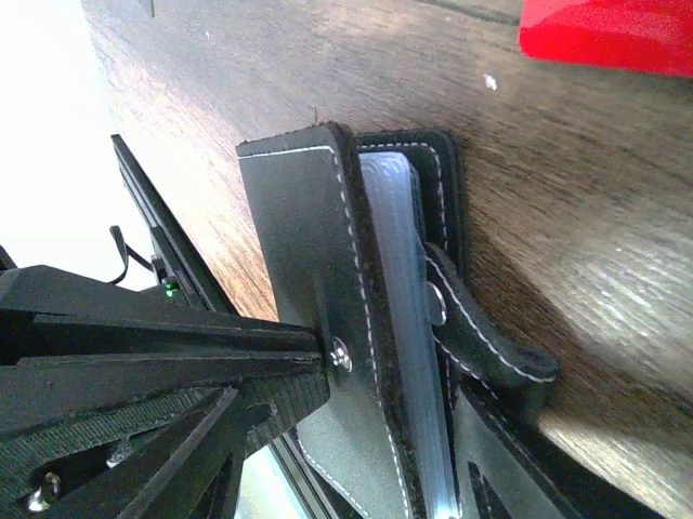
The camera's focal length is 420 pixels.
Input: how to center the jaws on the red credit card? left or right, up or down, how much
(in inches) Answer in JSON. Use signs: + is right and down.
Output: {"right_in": 1.3, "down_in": -2.9}
